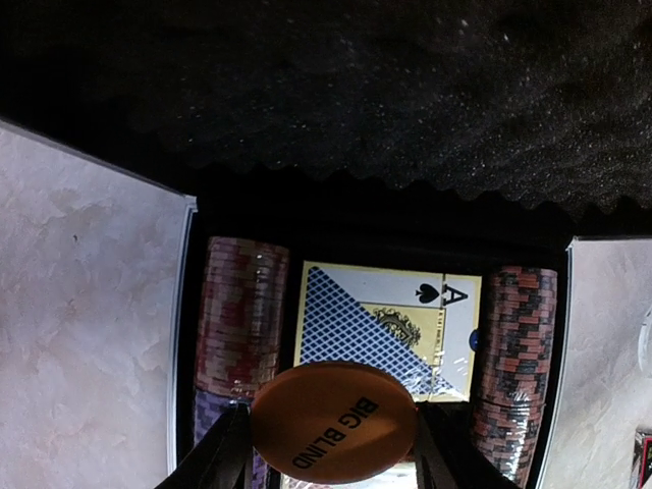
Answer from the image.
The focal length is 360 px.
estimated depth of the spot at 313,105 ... 2.9 inches
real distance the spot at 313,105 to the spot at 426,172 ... 2.6 inches
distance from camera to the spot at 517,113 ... 2.5 inches
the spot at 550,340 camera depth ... 6.0 inches
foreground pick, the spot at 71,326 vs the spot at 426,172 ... The spot at 426,172
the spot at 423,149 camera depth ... 3.9 inches
